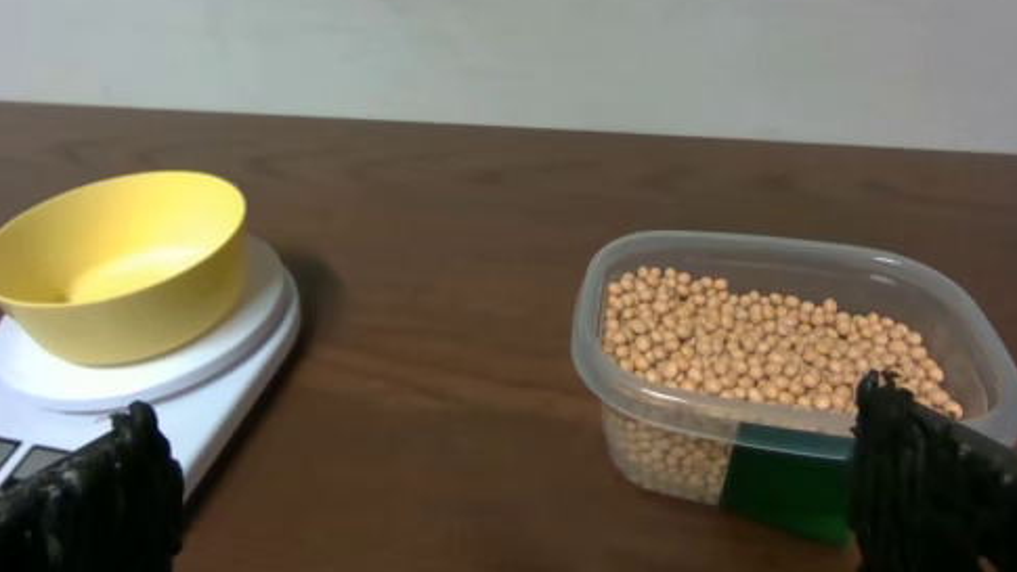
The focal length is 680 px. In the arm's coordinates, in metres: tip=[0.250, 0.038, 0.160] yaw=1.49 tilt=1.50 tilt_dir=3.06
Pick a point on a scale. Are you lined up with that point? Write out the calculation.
Scale: at (19, 407)
Going straight down, the gripper lands: below the picture
Gap right in the picture ≈ -0.221 m
Gap up in the picture ≈ 0.164 m
Picture right, in the arm's axes = (cos(yaw), sin(yaw)) = (cos(1.49), sin(1.49)) = (0.081, 0.997)
Picture up, in the arm's axes = (-sin(yaw), cos(yaw)) = (-0.997, 0.081)
Move = gap right × picture right + gap up × picture up = -0.221 × (0.081, 0.997) + 0.164 × (-0.997, 0.081) = (-0.181, -0.207) m
Goal = tip + move = (0.250, 0.038) + (-0.181, -0.207) = (0.069, -0.169) m
Distance to move = √((-0.181)² + (-0.207)²) = 0.275 m
Lined up (within 0.02 m)? 0.275 ≥ 0.02, so no
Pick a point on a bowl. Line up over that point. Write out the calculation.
Bowl: at (112, 269)
Going straight down, the gripper lands: below the picture
Gap right in the picture ≈ -0.210 m
Gap up in the picture ≈ 0.243 m
Picture right, in the arm's axes = (cos(yaw), sin(yaw)) = (cos(1.49), sin(1.49)) = (0.081, 0.997)
Picture up, in the arm's axes = (-sin(yaw), cos(yaw)) = (-0.997, 0.081)
Move = gap right × picture right + gap up × picture up = -0.210 × (0.081, 0.997) + 0.243 × (-0.997, 0.081) = (-0.259, -0.190) m
Goal = tip + move = (0.250, 0.038) + (-0.259, -0.190) = (-0.009, -0.152) m
Distance to move = √((-0.259)² + (-0.190)²) = 0.321 m
Lined up to begin with (within 0.02 m)? 0.321 ≥ 0.02, so no
